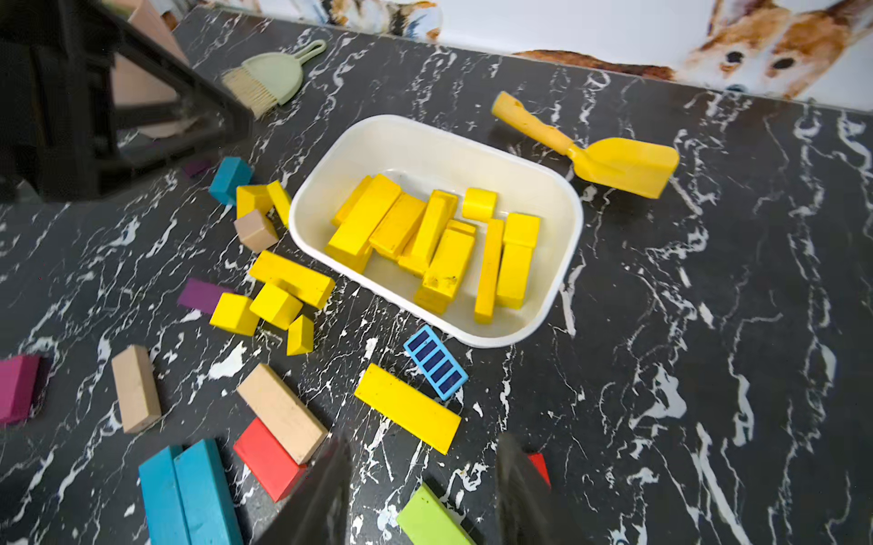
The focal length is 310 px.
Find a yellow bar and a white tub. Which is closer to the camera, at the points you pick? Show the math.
Yellow bar: at (413, 411), depth ~ 25.6 cm
White tub: at (425, 157), depth ~ 33.4 cm
Comparison: 25.6 < 33.4
Closer to the camera: yellow bar
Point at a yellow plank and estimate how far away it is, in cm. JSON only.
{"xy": [310, 286], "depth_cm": 31.1}
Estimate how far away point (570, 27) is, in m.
0.40
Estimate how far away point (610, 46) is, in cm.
40.0
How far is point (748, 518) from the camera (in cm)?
21.7
